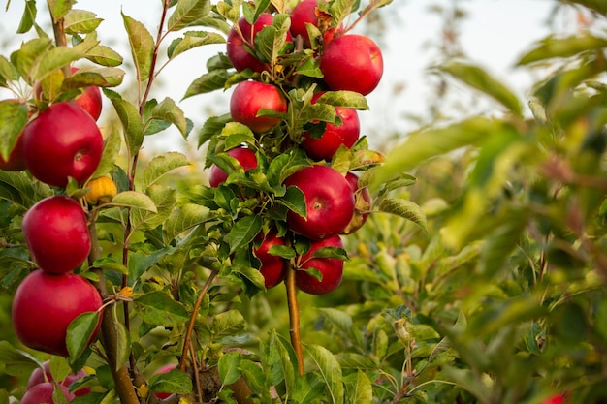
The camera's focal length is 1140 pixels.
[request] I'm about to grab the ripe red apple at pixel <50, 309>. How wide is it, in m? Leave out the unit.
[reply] 0.079
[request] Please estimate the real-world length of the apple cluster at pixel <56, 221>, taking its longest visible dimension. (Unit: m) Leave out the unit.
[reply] 0.217
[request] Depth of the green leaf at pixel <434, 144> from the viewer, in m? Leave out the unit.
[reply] 0.740
